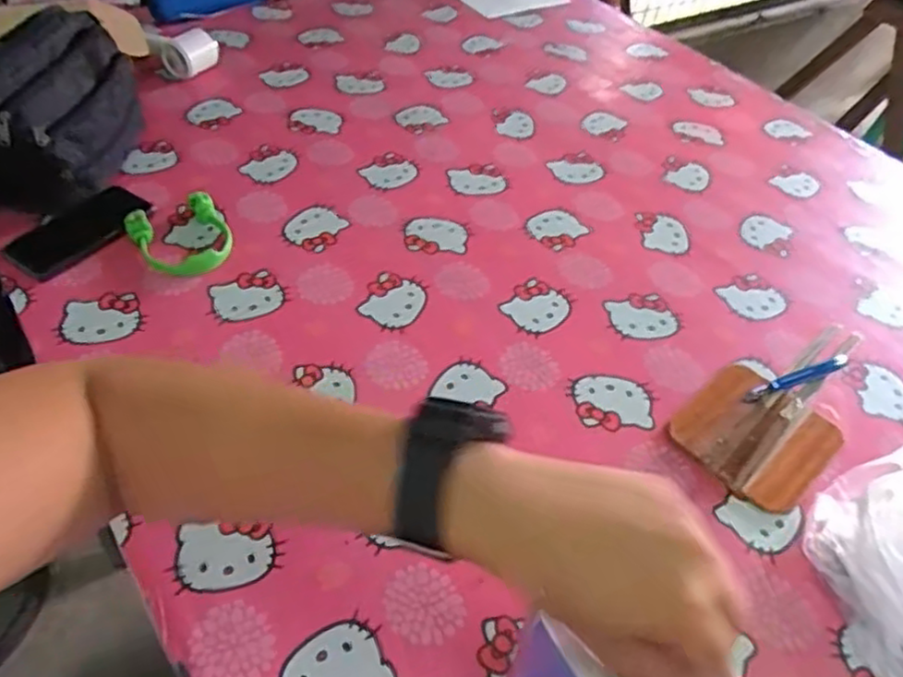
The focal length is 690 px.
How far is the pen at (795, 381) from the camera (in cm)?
59.2
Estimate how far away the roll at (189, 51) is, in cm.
109.8
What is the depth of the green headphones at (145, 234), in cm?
82.0
